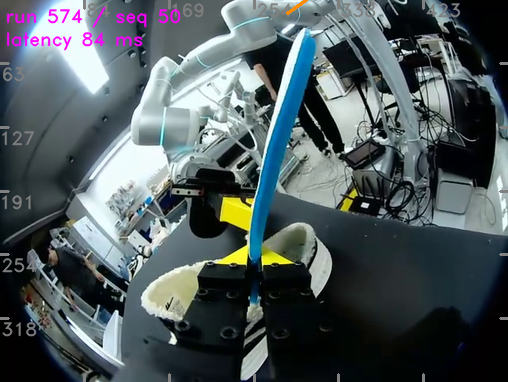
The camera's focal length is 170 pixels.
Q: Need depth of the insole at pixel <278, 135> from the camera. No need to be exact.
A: The insole at pixel <278, 135> sits about 7 centimeters away.
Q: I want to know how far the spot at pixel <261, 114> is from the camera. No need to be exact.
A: 205 centimeters, roughly.
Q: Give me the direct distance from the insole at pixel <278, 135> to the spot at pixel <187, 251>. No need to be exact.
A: 44 centimeters or so.
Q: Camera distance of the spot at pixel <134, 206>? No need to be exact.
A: It's roughly 381 centimeters from the lens.
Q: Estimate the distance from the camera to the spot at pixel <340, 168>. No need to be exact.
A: Around 147 centimeters.
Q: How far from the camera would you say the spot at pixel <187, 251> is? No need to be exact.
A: Depth: 41 centimeters.
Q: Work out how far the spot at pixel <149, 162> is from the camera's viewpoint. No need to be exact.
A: Estimated at 400 centimeters.
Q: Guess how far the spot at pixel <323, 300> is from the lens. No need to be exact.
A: 13 centimeters from the camera.
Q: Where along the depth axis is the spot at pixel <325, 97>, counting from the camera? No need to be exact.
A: I'd estimate 357 centimeters.
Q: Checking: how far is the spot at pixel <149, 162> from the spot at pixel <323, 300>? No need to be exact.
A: Roughly 497 centimeters in a straight line.
